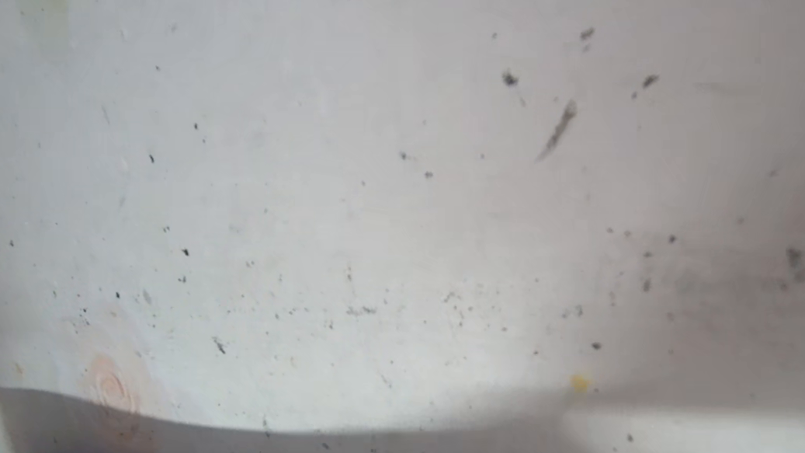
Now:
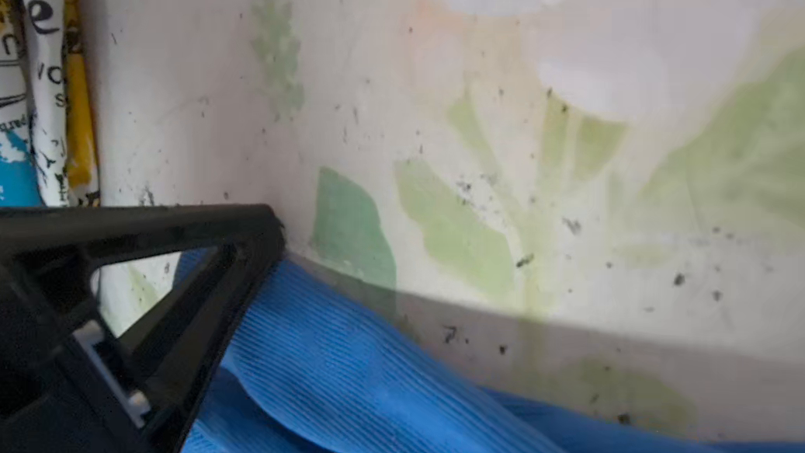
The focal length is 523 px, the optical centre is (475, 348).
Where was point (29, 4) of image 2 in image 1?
out of view
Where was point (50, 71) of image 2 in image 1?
out of view
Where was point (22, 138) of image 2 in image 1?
out of view
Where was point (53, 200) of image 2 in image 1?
out of view
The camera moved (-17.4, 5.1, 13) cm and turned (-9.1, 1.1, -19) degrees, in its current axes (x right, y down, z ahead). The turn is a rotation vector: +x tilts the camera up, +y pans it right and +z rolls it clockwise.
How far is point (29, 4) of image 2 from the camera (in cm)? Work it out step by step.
Same point in image 1: out of view, so can't triangulate
Depth ≈ 19.8 cm
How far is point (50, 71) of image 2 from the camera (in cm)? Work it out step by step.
Same point in image 1: out of view, so can't triangulate
Depth ≈ 20.6 cm
